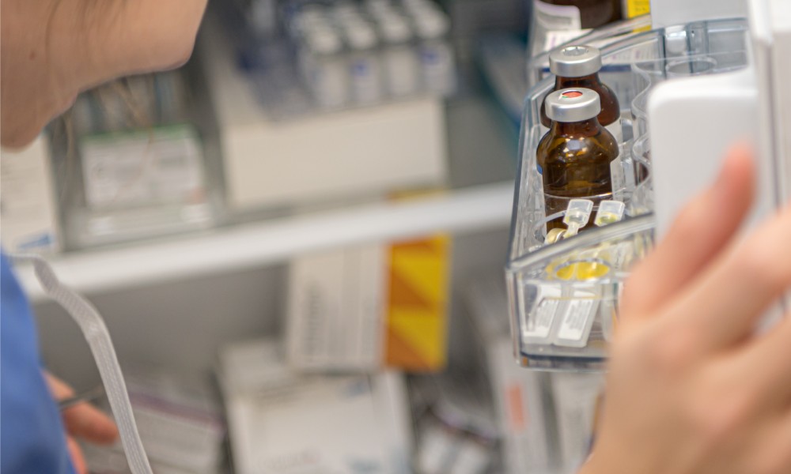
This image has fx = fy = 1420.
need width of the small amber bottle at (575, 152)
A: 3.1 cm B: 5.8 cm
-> A
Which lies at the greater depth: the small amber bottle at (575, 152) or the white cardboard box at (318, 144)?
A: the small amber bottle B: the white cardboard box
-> B
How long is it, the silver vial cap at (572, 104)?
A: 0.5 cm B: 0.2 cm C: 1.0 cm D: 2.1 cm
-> D
